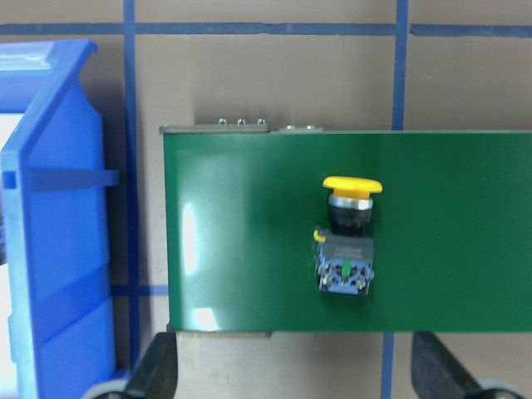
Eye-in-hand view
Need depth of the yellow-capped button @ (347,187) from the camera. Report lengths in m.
around 0.279 meters
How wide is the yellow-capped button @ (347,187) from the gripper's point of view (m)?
around 0.015 meters
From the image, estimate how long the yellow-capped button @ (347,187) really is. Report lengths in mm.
around 42 millimeters
